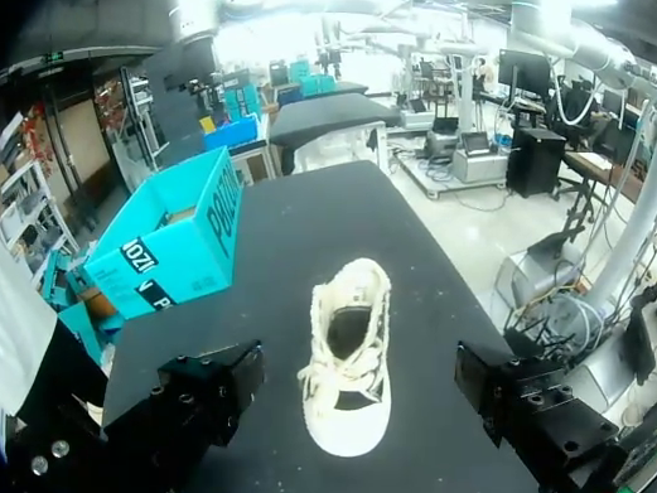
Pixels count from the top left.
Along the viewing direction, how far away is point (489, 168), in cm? About 178.0 centimeters
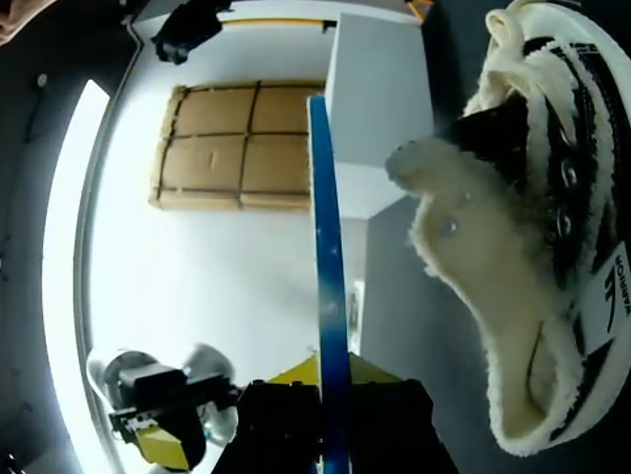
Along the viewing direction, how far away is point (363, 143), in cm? About 32.6 centimeters
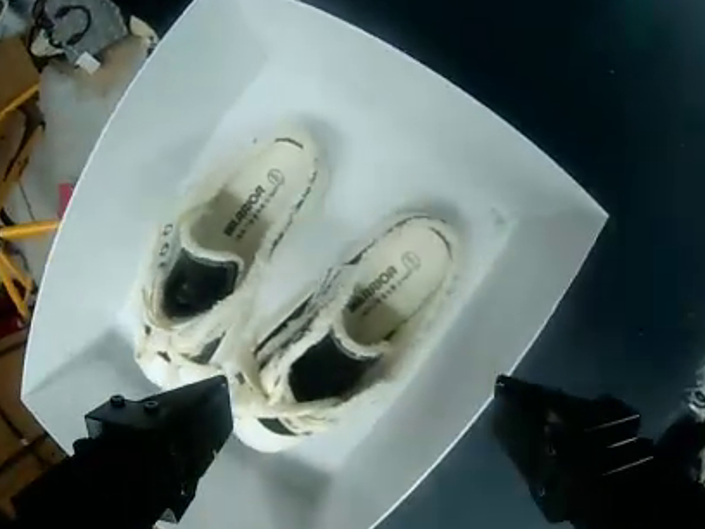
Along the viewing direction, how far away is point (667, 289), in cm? About 31.3 centimeters
